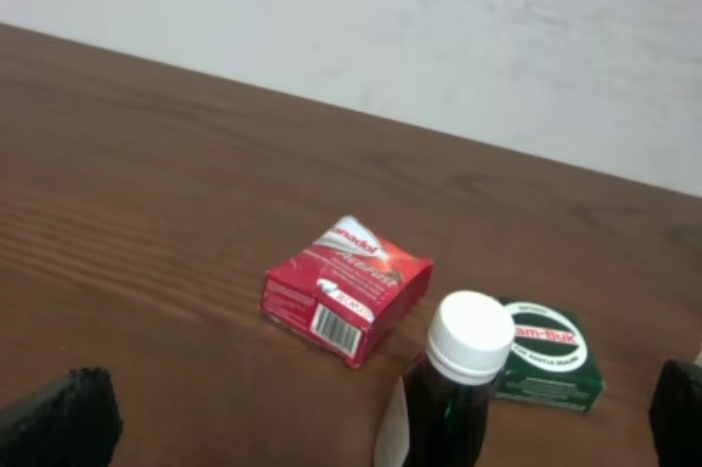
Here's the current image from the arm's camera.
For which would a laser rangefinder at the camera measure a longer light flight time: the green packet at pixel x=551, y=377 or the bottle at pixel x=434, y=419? The green packet.
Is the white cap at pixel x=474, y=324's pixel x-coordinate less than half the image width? No.
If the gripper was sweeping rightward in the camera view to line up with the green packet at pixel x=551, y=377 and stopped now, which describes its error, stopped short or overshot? Stopped short.
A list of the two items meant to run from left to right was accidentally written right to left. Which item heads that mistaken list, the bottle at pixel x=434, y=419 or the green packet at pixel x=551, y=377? The green packet.
